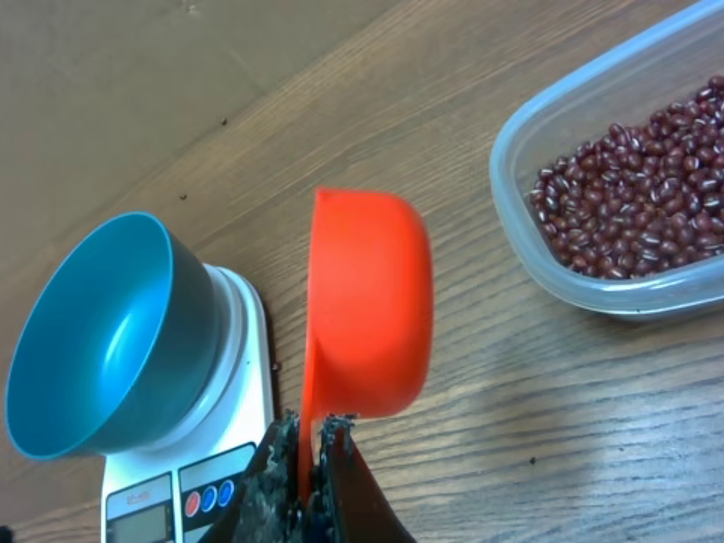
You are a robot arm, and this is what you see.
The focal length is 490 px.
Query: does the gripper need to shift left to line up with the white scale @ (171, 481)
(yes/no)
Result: yes
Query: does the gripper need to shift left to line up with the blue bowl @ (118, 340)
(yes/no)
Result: yes
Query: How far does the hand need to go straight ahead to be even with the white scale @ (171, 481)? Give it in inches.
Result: 6.4 inches
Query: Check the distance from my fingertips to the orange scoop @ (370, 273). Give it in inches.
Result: 1.4 inches
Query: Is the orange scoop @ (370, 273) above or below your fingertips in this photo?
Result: above
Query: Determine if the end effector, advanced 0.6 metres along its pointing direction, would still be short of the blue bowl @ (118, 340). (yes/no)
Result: no
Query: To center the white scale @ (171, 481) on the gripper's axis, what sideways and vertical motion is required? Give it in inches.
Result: 3.9 inches to the left, 7.5 inches down
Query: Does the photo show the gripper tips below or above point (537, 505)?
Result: above
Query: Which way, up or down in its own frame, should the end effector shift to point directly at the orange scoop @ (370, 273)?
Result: up
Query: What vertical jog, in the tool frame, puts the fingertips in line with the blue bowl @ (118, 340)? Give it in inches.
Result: 5.6 inches down
